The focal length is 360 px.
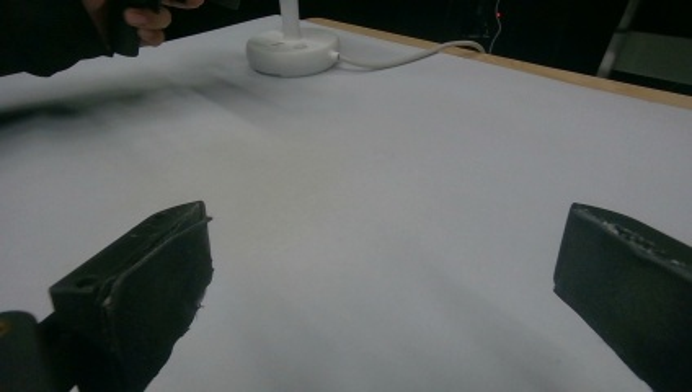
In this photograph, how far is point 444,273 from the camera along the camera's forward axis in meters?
0.19

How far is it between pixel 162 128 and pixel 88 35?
10.2 cm

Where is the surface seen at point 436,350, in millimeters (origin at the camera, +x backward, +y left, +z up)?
(-159, -42, -69)

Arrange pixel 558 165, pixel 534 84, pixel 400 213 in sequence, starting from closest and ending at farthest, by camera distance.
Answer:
1. pixel 400 213
2. pixel 558 165
3. pixel 534 84

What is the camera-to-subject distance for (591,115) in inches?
12.82

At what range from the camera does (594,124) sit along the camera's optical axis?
0.31 meters

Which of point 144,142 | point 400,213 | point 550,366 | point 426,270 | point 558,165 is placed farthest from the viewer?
point 144,142

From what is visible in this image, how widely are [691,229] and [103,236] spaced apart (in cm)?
36.0

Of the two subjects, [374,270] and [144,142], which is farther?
[144,142]

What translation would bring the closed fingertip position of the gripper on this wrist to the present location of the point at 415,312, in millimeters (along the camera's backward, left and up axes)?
(-62, -26, -49)

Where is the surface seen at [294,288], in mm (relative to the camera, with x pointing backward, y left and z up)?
(-188, 26, -48)

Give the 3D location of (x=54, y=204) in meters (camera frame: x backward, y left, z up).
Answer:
(-0.248, 0.204, -0.006)

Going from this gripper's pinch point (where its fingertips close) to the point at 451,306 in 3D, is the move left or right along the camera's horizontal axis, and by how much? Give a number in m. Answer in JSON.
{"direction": "right", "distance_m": 0.044}

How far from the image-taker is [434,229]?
218 millimetres

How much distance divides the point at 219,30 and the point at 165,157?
0.39 meters

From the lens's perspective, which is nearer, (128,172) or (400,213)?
(400,213)

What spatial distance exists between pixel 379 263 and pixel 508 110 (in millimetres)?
228

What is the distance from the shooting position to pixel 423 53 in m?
0.46

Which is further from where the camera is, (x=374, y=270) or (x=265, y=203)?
(x=265, y=203)

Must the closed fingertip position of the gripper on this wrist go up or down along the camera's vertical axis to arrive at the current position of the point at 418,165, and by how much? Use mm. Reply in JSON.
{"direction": "up", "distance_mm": 32}

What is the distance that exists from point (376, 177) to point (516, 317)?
131 millimetres

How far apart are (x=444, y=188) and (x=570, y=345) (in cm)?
12.0

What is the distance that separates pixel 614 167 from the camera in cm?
26.2

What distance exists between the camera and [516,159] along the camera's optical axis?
27.4 cm

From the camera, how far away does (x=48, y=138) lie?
1.053 ft

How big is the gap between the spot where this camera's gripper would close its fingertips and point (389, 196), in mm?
134

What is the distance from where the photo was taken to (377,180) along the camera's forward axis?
0.26 metres
